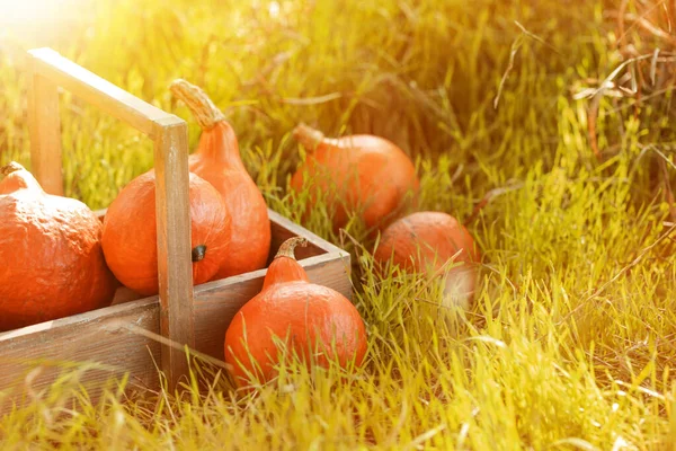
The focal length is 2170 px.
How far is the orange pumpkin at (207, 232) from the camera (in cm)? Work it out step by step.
Endpoints: (101, 232), (230, 232)
Actual span ≈ 14.0 cm
Span in pixels = 230 − 101 = 129 px
Depth = focal length × actual span / span in pixels = 2170 × 14.0 / 129 = 235.5 cm
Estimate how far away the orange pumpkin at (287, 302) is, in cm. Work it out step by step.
Endpoints: (303, 238), (241, 386)
Actual span ≈ 17.1 cm
Span in pixels = √((303 − 241)² + (386 − 238)²) = 160 px
Depth = focal length × actual span / span in pixels = 2170 × 17.1 / 160 = 231.9 cm
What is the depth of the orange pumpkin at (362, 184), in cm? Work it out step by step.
Endpoints: (290, 180), (418, 180)
Actual span ≈ 16.0 cm
Span in pixels = 418 − 290 = 128 px
Depth = focal length × actual span / span in pixels = 2170 × 16.0 / 128 = 271.2 cm
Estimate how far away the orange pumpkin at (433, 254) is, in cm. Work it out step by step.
Endpoints: (382, 232), (474, 288)
Actual span ≈ 12.8 cm
Span in pixels = √((474 − 382)² + (288 − 232)²) = 108 px
Depth = focal length × actual span / span in pixels = 2170 × 12.8 / 108 = 257.2 cm
